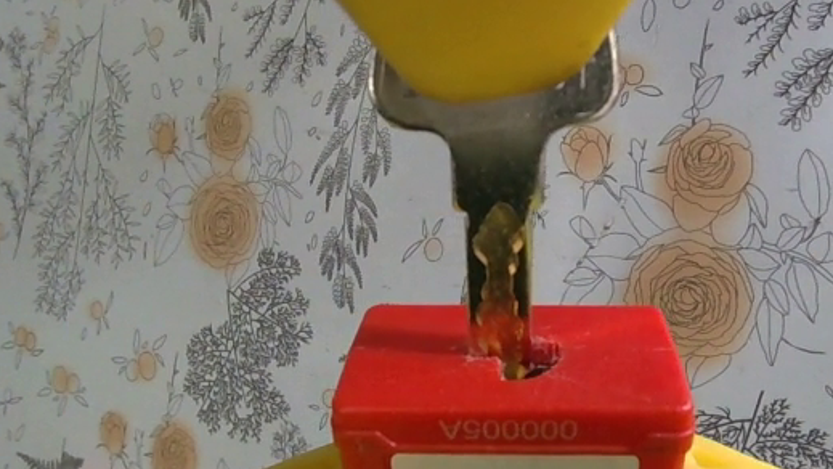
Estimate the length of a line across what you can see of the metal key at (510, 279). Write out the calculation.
True size ~ 3.0 cm
Edge pixels: (496, 100), (519, 378)
Size in the image = sqrt((519 - 496)**2 + (378 - 100)**2) = 279 px
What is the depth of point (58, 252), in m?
0.309
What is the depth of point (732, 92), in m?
0.192
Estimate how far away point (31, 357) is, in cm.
31.4
